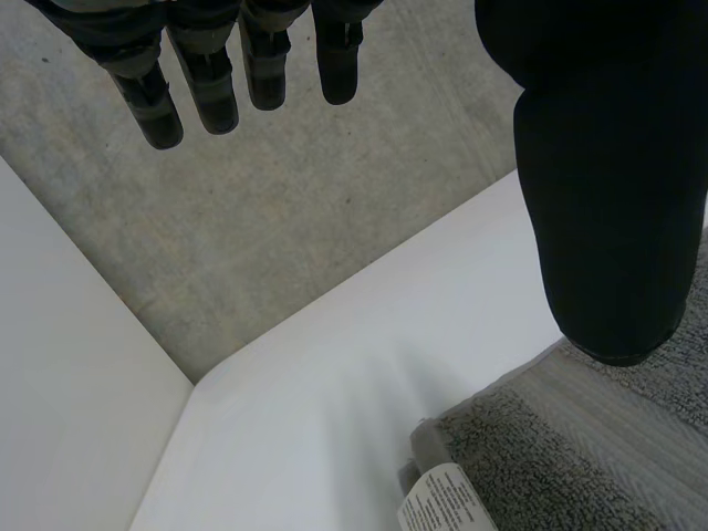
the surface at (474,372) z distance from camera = 31.9 cm
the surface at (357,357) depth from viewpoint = 43.7 cm
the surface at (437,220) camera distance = 66.9 cm
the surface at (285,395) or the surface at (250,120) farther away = the surface at (250,120)
